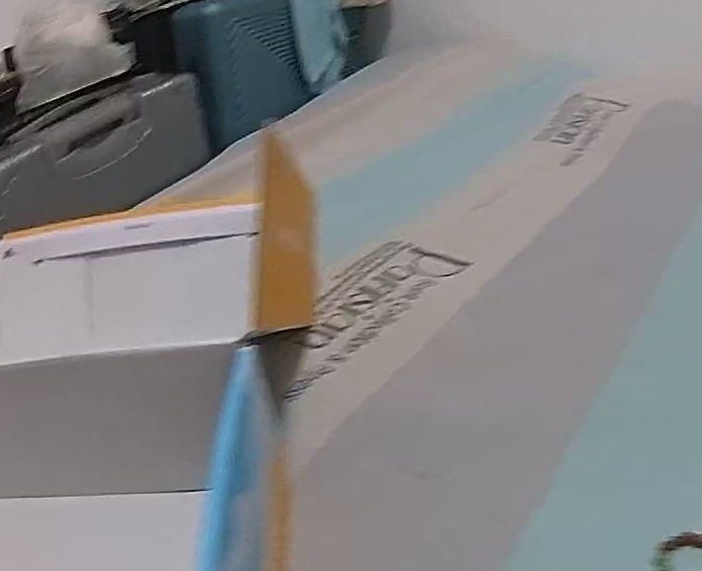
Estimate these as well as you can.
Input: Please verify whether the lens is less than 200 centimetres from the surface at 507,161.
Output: yes
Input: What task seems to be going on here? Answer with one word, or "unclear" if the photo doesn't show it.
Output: Unclear
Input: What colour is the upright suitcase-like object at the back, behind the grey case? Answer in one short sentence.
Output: It is dark teal blue.
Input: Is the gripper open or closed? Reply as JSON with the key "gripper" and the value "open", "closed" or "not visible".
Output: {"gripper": "not visible"}
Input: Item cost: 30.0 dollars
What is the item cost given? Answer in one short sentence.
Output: The item cost is 30.0 dollars.
